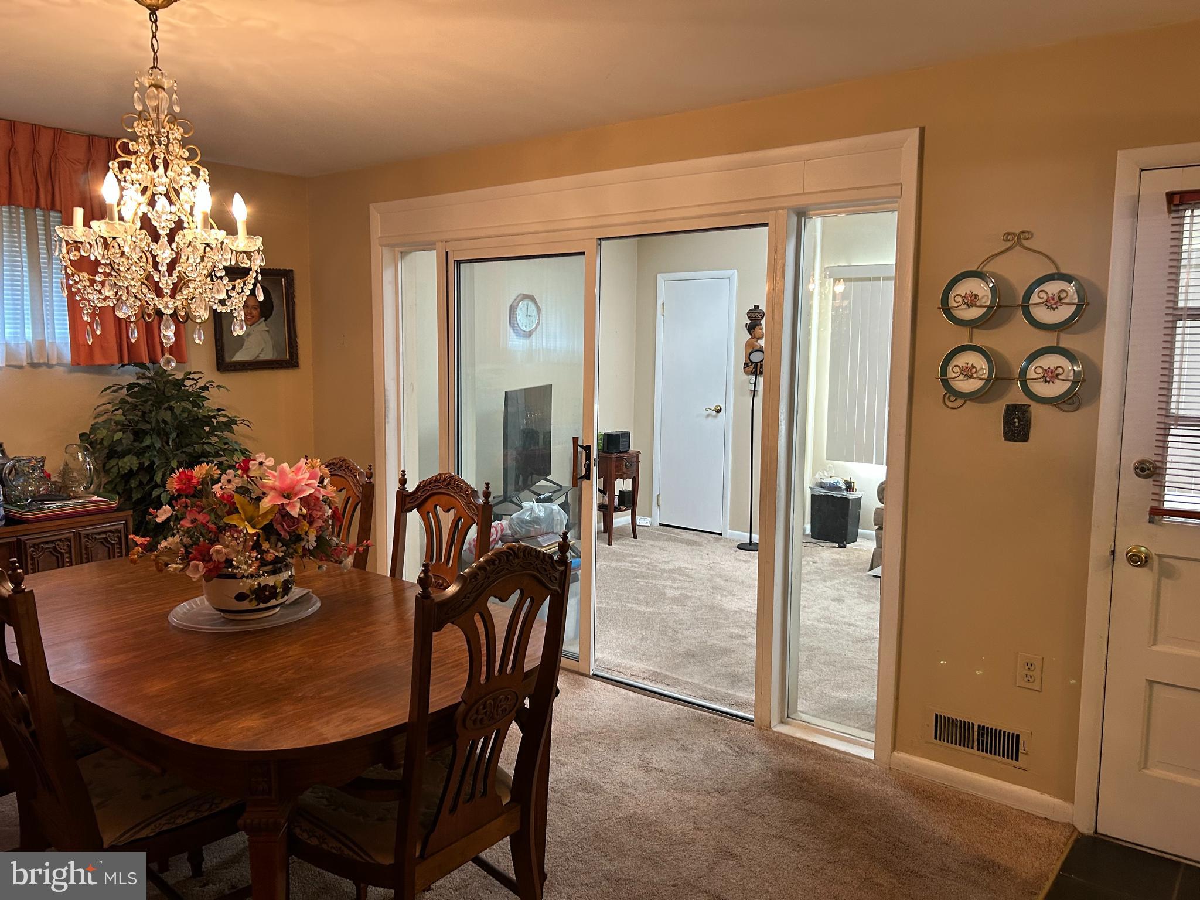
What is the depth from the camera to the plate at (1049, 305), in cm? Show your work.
Opposite edges: (1021, 303), (1086, 303)
Actual size parallel to the image plane ≈ 20.1 cm
Size in the image = 1086 - 1021 = 65 px
Focal length ≈ 900 px
Distance from the camera = focal length × actual size / size in the image = 900 × 20.1 / 65 = 278.3 cm
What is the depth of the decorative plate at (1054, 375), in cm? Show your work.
Opposite edges: (1018, 375), (1083, 375)
Actual size parallel to the image plane ≈ 20.3 cm
Size in the image = 1083 - 1018 = 65 px
Distance from the camera = focal length × actual size / size in the image = 900 × 20.3 / 65 = 281.1 cm
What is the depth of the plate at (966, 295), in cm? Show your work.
Opposite edges: (940, 298), (999, 298)
Actual size parallel to the image plane ≈ 19.0 cm
Size in the image = 999 - 940 = 59 px
Distance from the camera = focal length × actual size / size in the image = 900 × 19.0 / 59 = 289.8 cm
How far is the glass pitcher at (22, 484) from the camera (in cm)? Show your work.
Opposite edges: (0, 477), (50, 477)
Actual size parallel to the image plane ≈ 21.7 cm
Size in the image = 50 - 0 = 50 px
Distance from the camera = focal length × actual size / size in the image = 900 × 21.7 / 50 = 390.6 cm
